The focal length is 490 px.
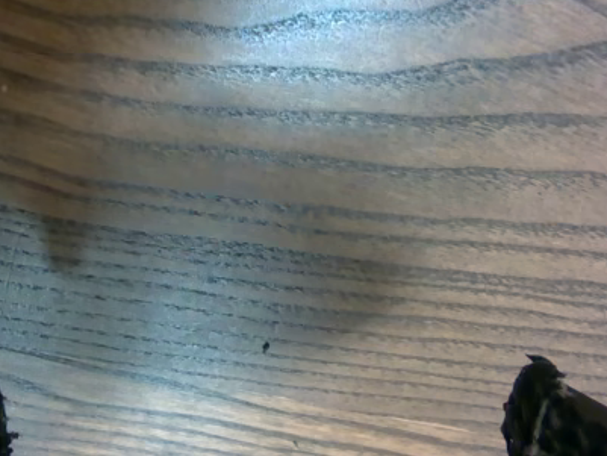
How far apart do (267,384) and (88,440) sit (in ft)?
0.178

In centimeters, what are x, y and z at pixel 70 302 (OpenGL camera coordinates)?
(-5.7, -1.8, -11.3)

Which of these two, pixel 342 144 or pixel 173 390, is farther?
pixel 173 390

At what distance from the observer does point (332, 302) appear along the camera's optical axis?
132mm

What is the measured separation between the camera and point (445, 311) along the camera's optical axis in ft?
0.469

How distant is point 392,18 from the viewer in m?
0.102

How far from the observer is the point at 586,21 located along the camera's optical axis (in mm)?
113

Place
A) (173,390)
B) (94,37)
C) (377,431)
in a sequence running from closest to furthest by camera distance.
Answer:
1. (94,37)
2. (173,390)
3. (377,431)

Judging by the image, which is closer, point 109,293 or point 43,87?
point 43,87

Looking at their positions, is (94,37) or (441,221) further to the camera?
(441,221)

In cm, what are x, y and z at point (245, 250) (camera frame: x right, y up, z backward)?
(-1.4, -0.6, -11.9)

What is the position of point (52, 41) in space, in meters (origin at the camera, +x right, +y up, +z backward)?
(-0.048, 0.035, -0.088)

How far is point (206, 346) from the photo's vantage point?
5.08 inches

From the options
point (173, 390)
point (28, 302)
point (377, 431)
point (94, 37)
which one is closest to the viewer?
point (94, 37)

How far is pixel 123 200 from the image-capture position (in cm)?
10.6

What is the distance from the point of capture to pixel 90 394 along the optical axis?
5.02 inches

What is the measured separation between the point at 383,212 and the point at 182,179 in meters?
0.049

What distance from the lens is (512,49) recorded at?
112 mm

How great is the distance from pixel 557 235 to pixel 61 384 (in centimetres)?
13.8

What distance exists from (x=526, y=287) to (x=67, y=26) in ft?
0.435

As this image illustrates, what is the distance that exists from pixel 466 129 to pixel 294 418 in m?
0.095

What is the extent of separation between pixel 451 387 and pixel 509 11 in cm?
10.7

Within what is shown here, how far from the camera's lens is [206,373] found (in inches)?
5.25
